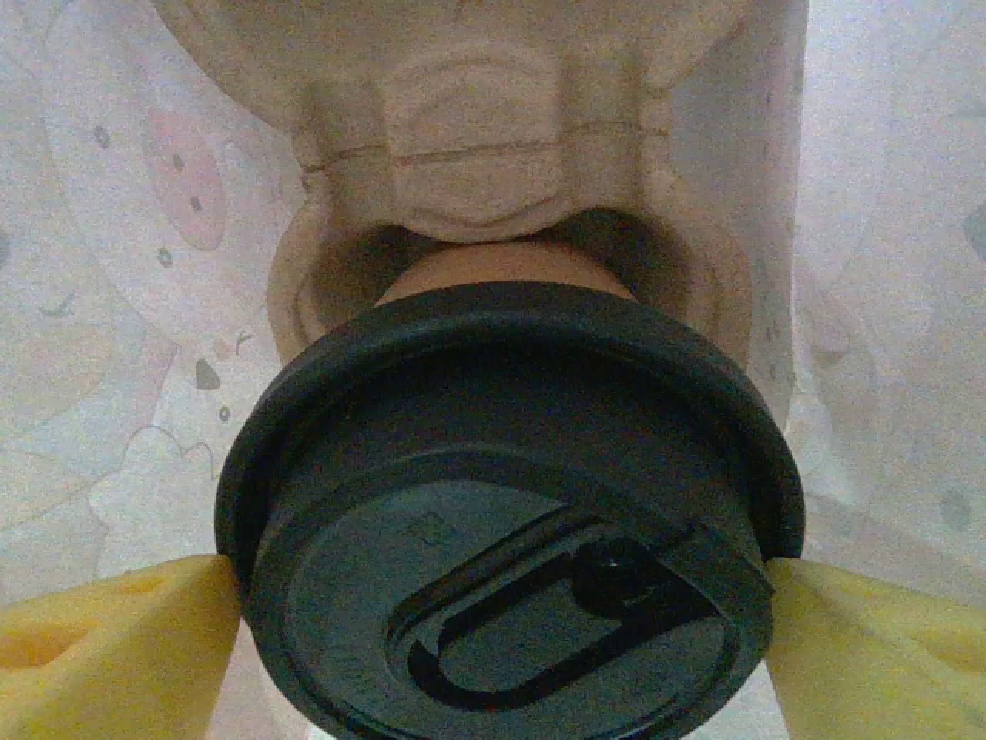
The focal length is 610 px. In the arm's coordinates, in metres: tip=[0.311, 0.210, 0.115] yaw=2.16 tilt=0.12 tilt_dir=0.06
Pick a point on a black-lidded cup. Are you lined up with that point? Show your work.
Black-lidded cup: at (509, 526)
Spot straight below the gripper: (498, 586)
Error right in the image ≈ 0.002 m
Error up in the image ≈ 0.021 m
Image right, in the arm's axes = (cos(yaw), sin(yaw)) = (cos(2.16), sin(2.16)) = (-0.556, 0.831)
Image up, in the arm's axes = (-sin(yaw), cos(yaw)) = (-0.831, -0.556)
Move = error right × image right + error up × image up = 0.002 × (-0.556, 0.831) + 0.021 × (-0.831, -0.556) = (-0.019, -0.010) m
Goal = tip + move = (0.311, 0.210) + (-0.019, -0.010) = (0.292, 0.200) m
Distance to move = √((-0.019)² + (-0.010)²) = 0.021 m
Lined up (within 0.02 m)? 0.021 ≥ 0.02, so no
